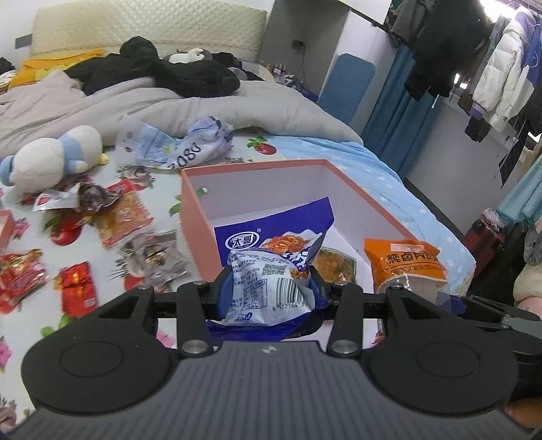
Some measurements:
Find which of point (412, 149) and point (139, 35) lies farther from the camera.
point (412, 149)
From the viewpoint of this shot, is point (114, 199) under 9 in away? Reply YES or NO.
NO.
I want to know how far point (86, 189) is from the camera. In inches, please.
14.5
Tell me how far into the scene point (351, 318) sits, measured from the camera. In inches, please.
2.9
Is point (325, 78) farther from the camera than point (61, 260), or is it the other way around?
point (325, 78)
